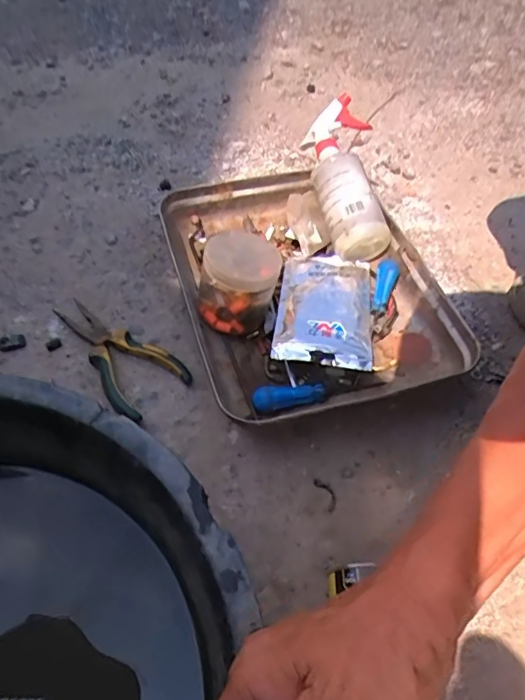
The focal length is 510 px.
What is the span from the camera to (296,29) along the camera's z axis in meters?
1.126

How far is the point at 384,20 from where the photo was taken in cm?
113.2

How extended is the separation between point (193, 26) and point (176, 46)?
117mm

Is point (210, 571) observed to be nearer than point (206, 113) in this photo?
Yes

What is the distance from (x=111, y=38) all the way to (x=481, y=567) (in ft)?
3.887

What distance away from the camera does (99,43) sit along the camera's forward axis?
1.055 metres

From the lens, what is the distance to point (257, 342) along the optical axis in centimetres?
57.9

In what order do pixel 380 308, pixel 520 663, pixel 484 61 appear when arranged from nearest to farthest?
pixel 520 663 → pixel 380 308 → pixel 484 61

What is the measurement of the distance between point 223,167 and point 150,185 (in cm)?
11.7

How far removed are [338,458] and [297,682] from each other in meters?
0.303

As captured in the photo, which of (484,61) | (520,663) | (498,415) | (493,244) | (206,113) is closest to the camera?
(498,415)

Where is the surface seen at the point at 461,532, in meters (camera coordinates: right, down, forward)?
(0.101, 0.092, 0.258)

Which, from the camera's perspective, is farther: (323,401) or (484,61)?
(484,61)

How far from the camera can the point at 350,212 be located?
614 mm

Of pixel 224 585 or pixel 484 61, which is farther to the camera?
pixel 484 61

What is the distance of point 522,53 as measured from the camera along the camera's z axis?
102.9 cm

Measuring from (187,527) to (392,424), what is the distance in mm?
286

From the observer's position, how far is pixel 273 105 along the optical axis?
0.923 meters

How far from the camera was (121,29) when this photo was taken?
1112mm

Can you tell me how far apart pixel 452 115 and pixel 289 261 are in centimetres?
50.8

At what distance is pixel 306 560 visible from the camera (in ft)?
1.493

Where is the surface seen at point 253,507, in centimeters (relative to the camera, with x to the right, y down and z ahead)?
(-0.8, 15.1, 48.9)

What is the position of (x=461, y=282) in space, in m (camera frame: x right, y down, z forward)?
(0.260, -0.088, 0.667)
